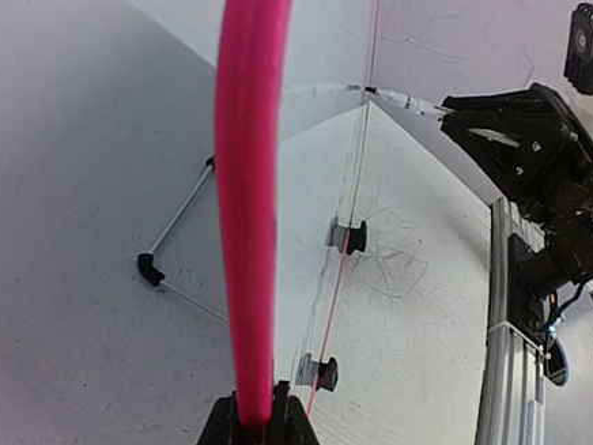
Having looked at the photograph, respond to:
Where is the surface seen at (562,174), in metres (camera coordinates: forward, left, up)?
(0.277, -0.180, 0.028)

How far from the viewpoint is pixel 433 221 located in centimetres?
60.3

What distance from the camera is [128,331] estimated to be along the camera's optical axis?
0.953 ft

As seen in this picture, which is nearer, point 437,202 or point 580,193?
point 580,193

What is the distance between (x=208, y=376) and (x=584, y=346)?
663 millimetres

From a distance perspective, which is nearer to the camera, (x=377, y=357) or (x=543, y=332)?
(x=377, y=357)

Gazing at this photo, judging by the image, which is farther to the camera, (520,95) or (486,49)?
(486,49)

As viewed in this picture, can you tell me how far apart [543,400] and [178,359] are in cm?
44.7

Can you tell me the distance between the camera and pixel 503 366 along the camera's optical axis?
0.49 metres

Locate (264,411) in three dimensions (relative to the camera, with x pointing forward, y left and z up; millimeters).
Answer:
(76, 5, -33)

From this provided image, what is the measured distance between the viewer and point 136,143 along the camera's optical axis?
0.39m

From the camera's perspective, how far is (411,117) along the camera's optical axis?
712 mm

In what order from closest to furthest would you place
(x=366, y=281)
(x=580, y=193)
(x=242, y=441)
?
(x=242, y=441) < (x=580, y=193) < (x=366, y=281)

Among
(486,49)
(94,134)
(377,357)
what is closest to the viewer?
(94,134)

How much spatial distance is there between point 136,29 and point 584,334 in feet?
2.74

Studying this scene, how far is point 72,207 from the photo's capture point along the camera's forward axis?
0.32 m

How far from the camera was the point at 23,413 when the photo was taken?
0.724ft

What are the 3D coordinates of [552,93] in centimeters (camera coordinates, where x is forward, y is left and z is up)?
(30.2, -19.4, 9.1)

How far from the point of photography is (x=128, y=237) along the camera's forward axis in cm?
33.2

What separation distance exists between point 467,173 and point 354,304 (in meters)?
0.41

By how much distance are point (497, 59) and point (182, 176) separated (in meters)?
0.52

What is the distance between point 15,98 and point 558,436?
2.316 feet

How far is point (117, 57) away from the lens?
436 mm
